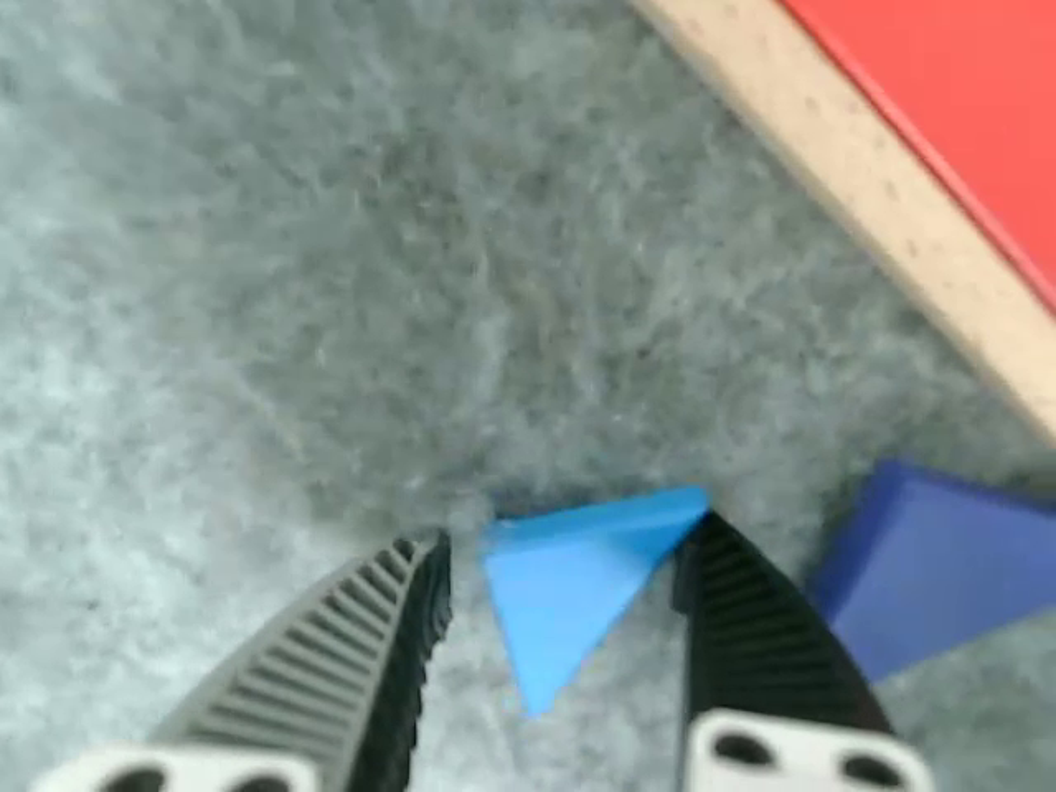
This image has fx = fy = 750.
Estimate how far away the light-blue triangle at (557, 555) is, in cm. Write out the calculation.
True size ≈ 2.3 cm
Edge pixels: (511, 518), (625, 610)
Size in pixels = √((625 − 511)² + (610 − 518)²) = 146 px
Distance from the camera = focal length × true size ÷ size in pixels = 750 × 2.3 ÷ 146 = 11.8 cm
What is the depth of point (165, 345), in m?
0.107
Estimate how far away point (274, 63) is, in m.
0.092
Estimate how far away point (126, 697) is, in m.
0.132
